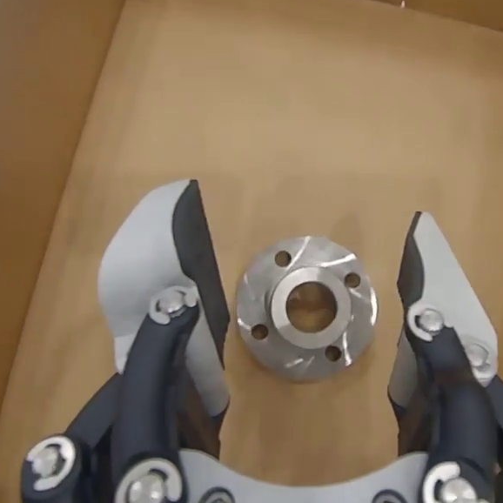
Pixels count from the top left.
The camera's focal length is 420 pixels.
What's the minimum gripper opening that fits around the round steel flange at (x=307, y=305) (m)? about 0.06 m
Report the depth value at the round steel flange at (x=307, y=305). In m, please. about 0.17 m
